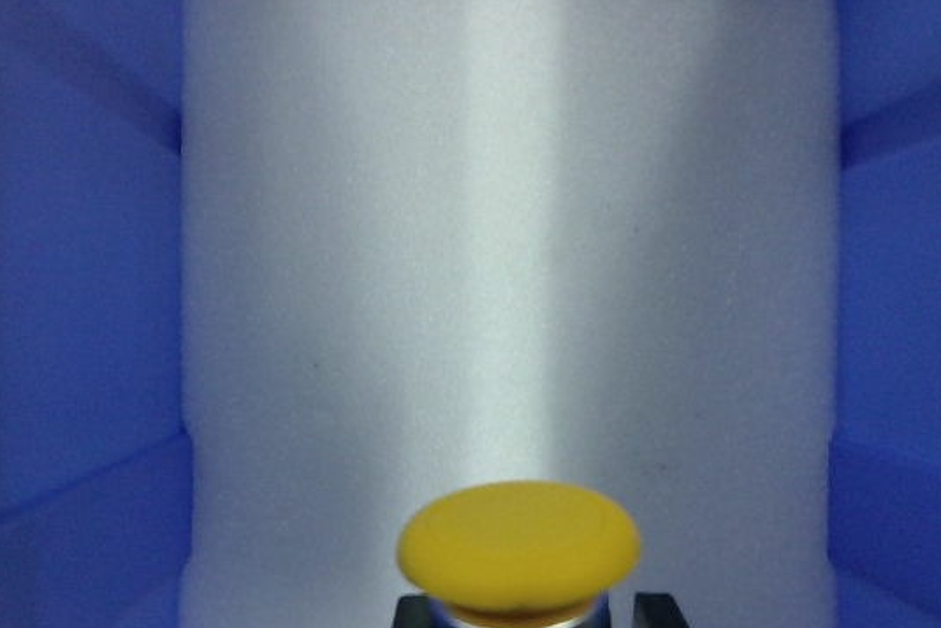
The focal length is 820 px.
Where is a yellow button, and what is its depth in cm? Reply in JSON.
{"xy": [503, 547], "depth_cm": 13.9}
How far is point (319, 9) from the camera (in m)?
0.215
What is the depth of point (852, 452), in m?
0.211
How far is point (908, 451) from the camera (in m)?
0.190
